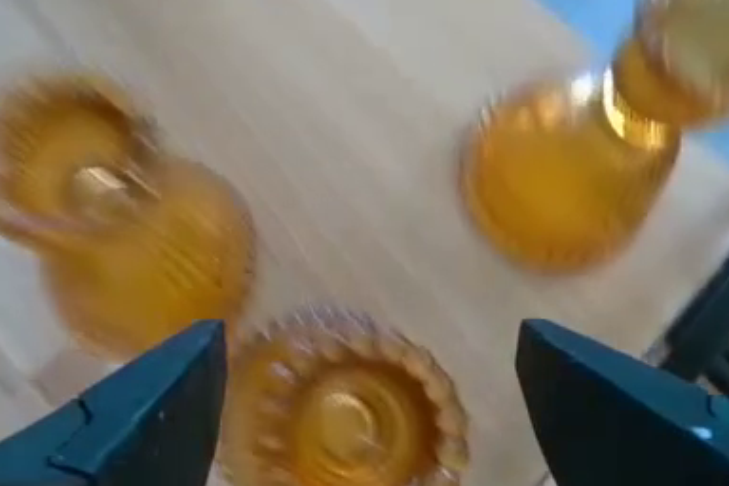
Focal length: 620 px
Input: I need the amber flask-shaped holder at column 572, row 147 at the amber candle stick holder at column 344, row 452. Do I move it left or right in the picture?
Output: Left.
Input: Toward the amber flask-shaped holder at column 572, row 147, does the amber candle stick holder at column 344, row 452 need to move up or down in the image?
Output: Up.
